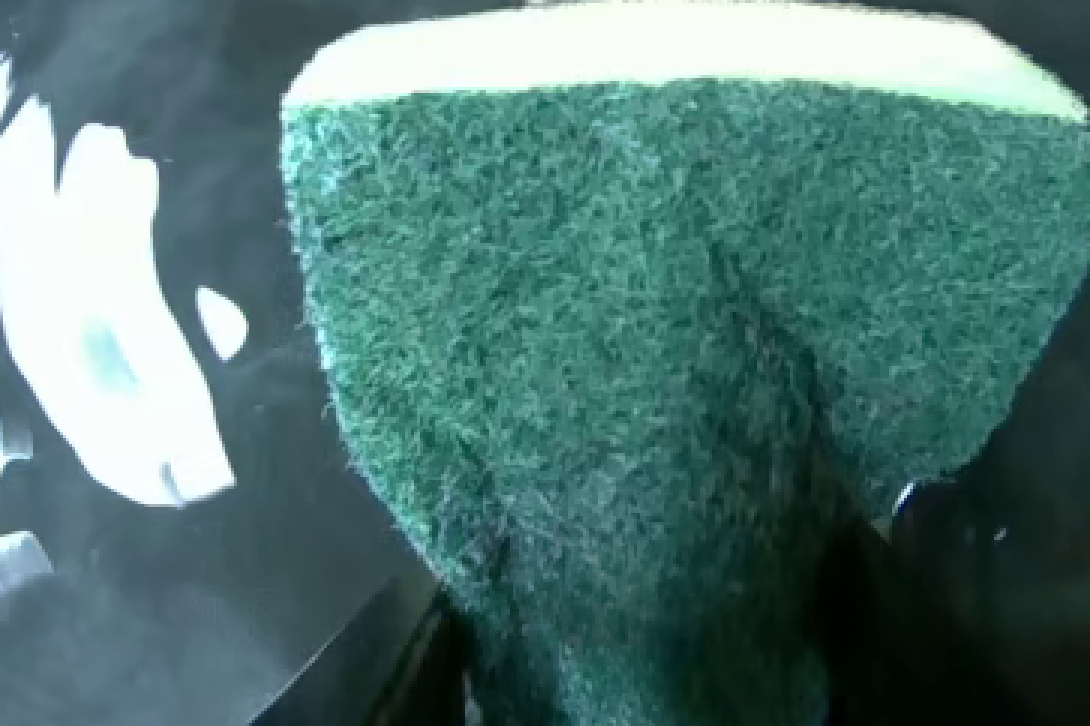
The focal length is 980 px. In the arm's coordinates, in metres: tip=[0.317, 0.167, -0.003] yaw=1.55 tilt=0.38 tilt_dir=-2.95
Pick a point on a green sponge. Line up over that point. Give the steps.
Green sponge: pixel (695, 226)
Spot straight below the gripper: (650, 572)
Gap right in the picture ≈ 0.005 m
Gap up in the picture ≈ 0.036 m
Picture right, in the arm's axes = (cos(yaw), sin(yaw)) = (cos(1.55), sin(1.55)) = (0.021, 1.000)
Picture up, in the arm's axes = (-sin(yaw), cos(yaw)) = (-1.000, 0.021)
Move = gap right · picture right + gap up · picture up = 0.005 · (0.021, 1.000) + 0.036 · (-1.000, 0.021) = (-0.036, 0.006) m
New position = tip + move = (0.317, 0.167) + (-0.036, 0.006) = (0.281, 0.173) m
Distance to move = √((-0.036)² + 0.006²) = 0.036 m
Already lined up (within 0.02 m)? 0.036 ≥ 0.02, so no
